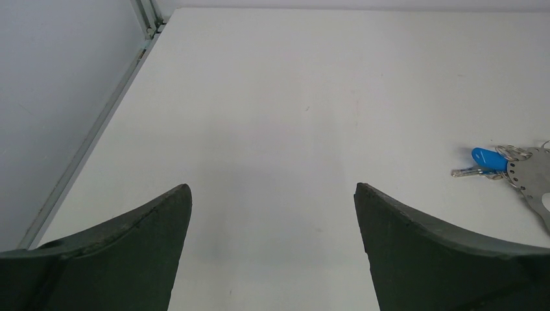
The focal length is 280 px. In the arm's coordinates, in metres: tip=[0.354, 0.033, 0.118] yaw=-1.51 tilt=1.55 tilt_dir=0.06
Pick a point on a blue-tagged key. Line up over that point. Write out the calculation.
Blue-tagged key: at (488, 158)
Spot straight below the gripper: (279, 258)
Gap right in the image ~ 0.212 m
Gap up in the image ~ 0.092 m
Image right, in the arm's axes = (cos(yaw), sin(yaw)) = (cos(-1.51), sin(-1.51)) = (0.061, -0.998)
Image up, in the arm's axes = (-sin(yaw), cos(yaw)) = (0.998, 0.061)
Move = gap right * image right + gap up * image up = 0.212 * (0.061, -0.998) + 0.092 * (0.998, 0.061) = (0.105, -0.206) m
Goal = tip + move = (0.354, 0.033) + (0.105, -0.206) = (0.459, -0.173) m
Length of the move = sqrt(0.105**2 + (-0.206)**2) = 0.231 m
Lined up to begin with (within 0.02 m)? 0.231 >= 0.02, so no
